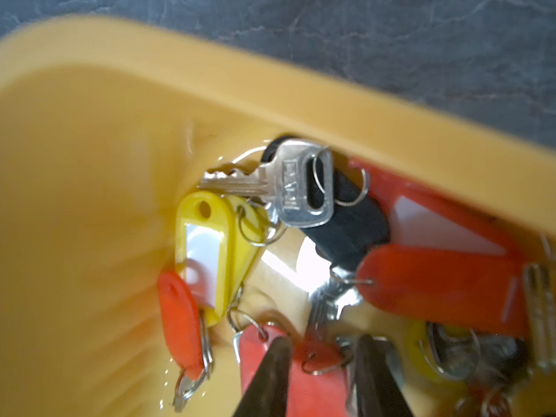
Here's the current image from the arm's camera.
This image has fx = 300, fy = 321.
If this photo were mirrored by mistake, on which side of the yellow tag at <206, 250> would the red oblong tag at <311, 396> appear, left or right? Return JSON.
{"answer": "left"}
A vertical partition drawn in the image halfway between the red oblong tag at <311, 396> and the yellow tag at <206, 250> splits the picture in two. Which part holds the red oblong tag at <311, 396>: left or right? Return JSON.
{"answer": "right"}
